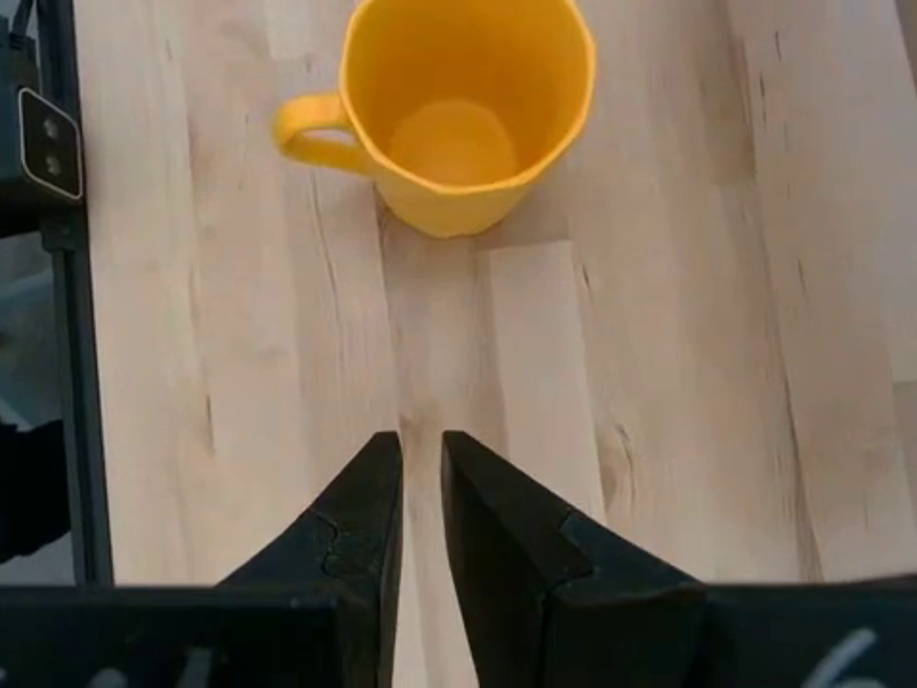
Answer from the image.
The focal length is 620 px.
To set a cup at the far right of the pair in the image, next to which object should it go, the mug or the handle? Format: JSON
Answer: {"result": "the mug"}
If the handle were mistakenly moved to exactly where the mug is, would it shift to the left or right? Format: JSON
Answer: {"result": "right"}
